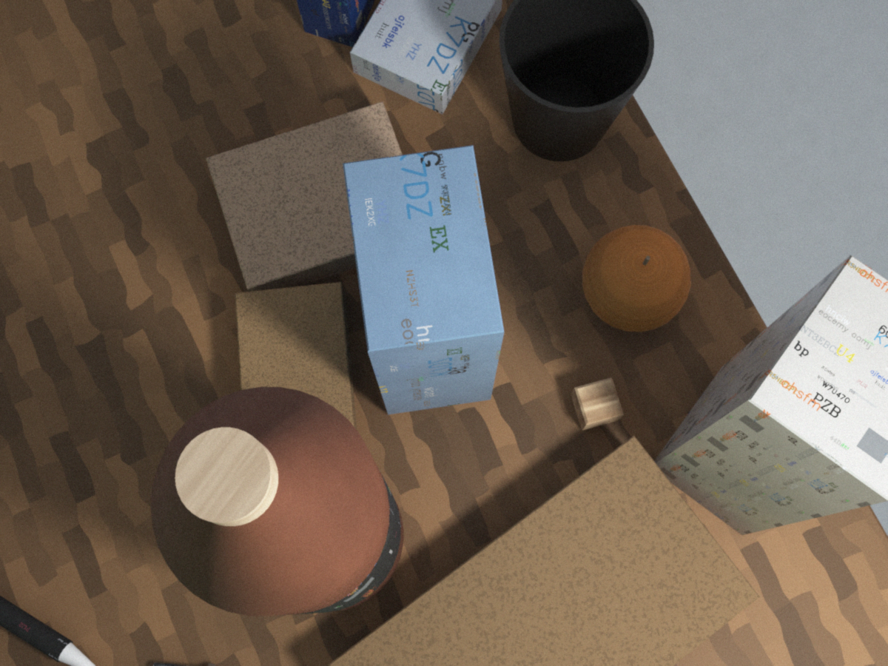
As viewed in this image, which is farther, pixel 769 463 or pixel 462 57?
pixel 462 57

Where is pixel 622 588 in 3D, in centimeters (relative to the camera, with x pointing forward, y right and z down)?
(59.1, 9.9, 14.2)

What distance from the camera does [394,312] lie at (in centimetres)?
49.5

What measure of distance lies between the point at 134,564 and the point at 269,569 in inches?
11.39

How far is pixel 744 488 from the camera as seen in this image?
1.787 ft

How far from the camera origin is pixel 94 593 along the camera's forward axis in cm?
62.9

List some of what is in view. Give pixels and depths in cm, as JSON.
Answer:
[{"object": "box", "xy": [297, 342], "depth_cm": 63.9}]

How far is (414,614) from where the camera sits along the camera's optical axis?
58.8 cm

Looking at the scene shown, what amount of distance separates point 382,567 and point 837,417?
0.23 metres

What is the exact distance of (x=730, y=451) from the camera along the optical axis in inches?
20.01

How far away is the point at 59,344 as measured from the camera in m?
0.67

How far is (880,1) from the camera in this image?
4.783 ft

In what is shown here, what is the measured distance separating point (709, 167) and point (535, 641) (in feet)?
3.12

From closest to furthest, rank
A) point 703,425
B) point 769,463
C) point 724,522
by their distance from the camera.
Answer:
point 769,463 → point 703,425 → point 724,522

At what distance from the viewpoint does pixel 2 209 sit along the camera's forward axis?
689mm

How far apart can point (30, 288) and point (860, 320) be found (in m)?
0.49

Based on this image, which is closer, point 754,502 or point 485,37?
point 754,502

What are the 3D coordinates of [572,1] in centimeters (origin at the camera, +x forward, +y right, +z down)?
(63.7, 7.7, -19.8)
